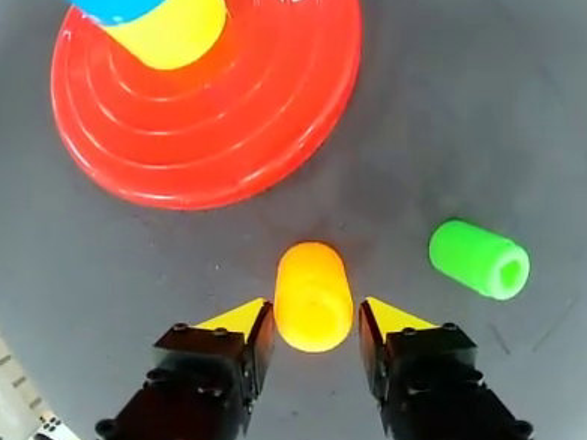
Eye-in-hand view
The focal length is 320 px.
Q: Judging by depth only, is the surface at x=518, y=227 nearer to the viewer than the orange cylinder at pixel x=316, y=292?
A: No.
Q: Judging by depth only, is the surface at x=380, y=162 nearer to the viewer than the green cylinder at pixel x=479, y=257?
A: No.
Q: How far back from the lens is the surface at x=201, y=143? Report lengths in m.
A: That's 0.127 m.
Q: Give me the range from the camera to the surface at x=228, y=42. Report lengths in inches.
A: Estimated at 4.7 in.
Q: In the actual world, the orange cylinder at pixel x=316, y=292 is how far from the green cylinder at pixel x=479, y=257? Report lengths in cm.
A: Around 6.6 cm, point to point.
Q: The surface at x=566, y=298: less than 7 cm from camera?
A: No.
